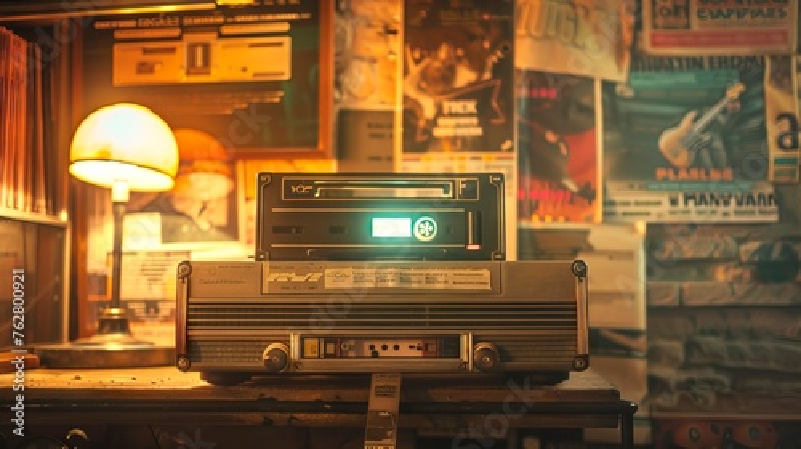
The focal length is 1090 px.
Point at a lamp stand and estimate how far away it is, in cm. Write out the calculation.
Pixel: (109, 323)
Opposite edges: (103, 366), (125, 186)
Apparent size = √((125 - 103)² + (366 - 186)²) = 181 px
Actual size ≈ 27.4 cm
Depth = focal length · actual size / apparent size = 1090 · 27.4 / 181 = 165.0 cm
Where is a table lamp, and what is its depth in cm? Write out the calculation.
Pixel: (122, 170)
Opposite edges: (109, 366), (128, 103)
Apparent size = √((128 - 109)² + (366 - 103)²) = 264 px
Actual size ≈ 40.8 cm
Depth = focal length · actual size / apparent size = 1090 · 40.8 / 264 = 168.5 cm
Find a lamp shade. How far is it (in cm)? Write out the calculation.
Pixel: (125, 149)
Opposite edges: (72, 141), (177, 157)
Apparent size = √((177 - 72)² + (157 - 141)²) = 106 px
Actual size ≈ 16.3 cm
Depth = focal length · actual size / apparent size = 1090 · 16.3 / 106 = 167.6 cm
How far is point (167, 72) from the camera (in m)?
1.944
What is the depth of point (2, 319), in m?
1.723
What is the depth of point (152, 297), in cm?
190.5
